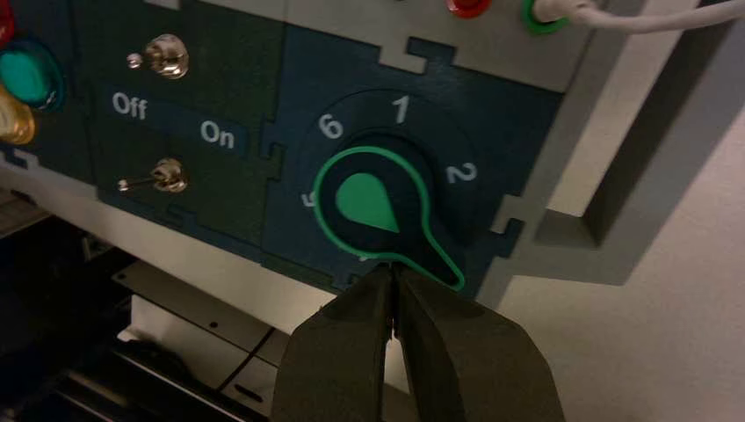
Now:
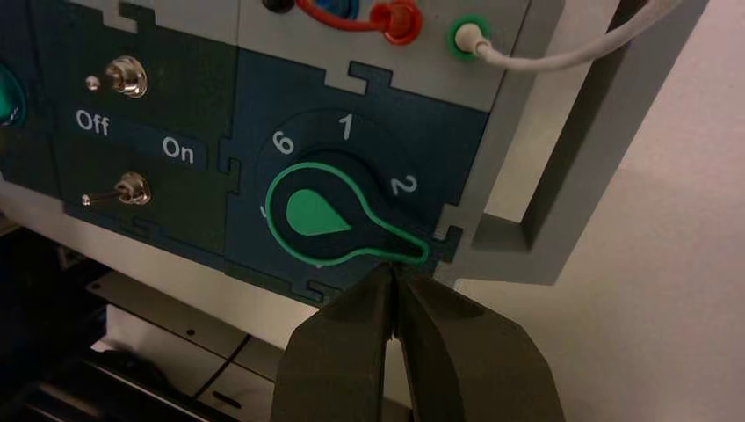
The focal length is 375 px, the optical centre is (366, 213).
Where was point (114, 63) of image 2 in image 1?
[155, 42]
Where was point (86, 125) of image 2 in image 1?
[123, 108]
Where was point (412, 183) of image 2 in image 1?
[471, 171]
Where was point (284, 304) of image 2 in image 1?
[312, 298]
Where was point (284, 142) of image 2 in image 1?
[331, 126]
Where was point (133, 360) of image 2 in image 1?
[156, 350]
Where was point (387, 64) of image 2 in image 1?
[451, 40]
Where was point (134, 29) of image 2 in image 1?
[177, 5]
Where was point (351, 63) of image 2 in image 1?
[410, 39]
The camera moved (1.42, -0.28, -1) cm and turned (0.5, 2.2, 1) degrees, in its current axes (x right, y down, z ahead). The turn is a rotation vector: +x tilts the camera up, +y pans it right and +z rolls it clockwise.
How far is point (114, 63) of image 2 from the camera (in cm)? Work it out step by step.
Same point in image 1: (155, 42)
Lens distortion: small
Corrected for the turn = (155, 42) rotated by (-0.5, -2.2, -1) degrees = (133, 46)
Shift in x = 133 − 114 = 19 px
Pixels from centre = 133 − 366 = -233 px
Depth = (focal length × move right − pixels from centre × move ahead) ÷ shift = (375 × 1.42 − (-233) × (-1)) ÷ 19 = (532.5 − 233) ÷ 19 = 299.5 ÷ 19 = 15.8 cm
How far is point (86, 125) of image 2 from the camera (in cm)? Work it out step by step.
Same point in image 1: (123, 108)
Lens distortion: small
Corrected for the turn = (123, 108) rotated by (-0.5, -2.2, -1) degrees = (101, 113)
Shift in x = 101 − 86 = 15 px
Pixels from centre = 101 − 366 = -265 px
Depth = (focal length × move right − pixels from centre × move ahead) ÷ shift = (375 × 1.42 − (-265) × (-1)) ÷ 15 = (532.5 − 265) ÷ 15 = 267.5 ÷ 15 = 17.8 cm
